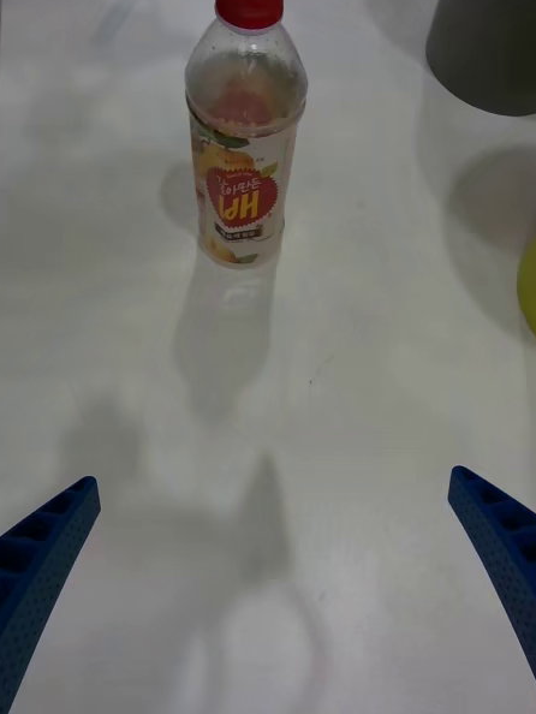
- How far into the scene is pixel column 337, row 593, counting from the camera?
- 30.7 cm, roughly.
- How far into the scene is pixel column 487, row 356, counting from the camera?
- 37.2 cm, roughly.
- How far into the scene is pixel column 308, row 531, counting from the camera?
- 31.8 cm, roughly.
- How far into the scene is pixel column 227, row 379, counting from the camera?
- 34.9 cm, roughly.
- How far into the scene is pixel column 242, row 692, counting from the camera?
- 28.2 cm, roughly.
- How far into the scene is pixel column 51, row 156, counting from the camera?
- 40.0 cm, roughly.
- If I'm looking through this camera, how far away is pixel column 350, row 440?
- About 34.2 cm.
